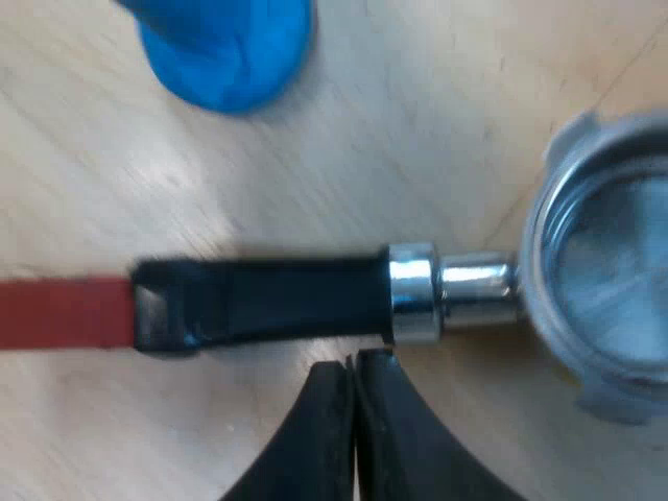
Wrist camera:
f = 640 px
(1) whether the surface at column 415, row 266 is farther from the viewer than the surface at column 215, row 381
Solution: No.
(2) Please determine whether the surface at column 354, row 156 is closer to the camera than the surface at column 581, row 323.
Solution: No.
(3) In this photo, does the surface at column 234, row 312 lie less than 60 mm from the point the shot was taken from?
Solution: No.
